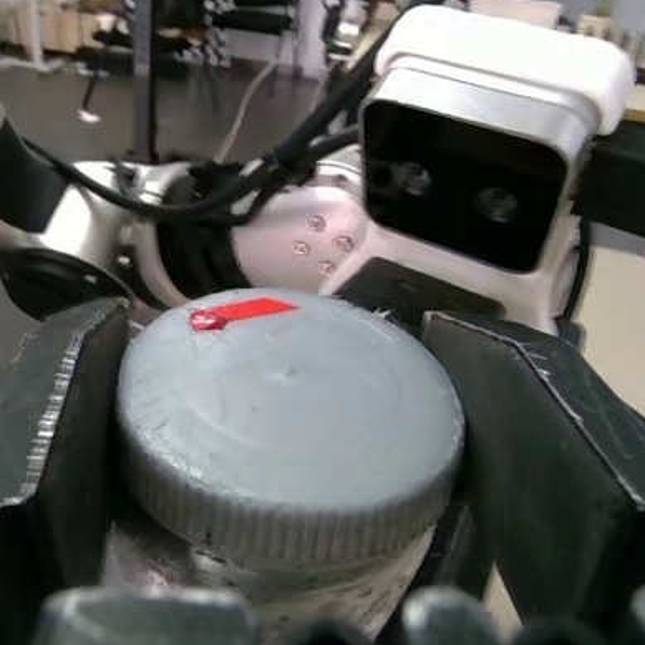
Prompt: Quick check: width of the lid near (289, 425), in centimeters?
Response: Around 4.1 centimeters

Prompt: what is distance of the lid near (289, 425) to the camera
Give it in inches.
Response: Around 3.1 inches

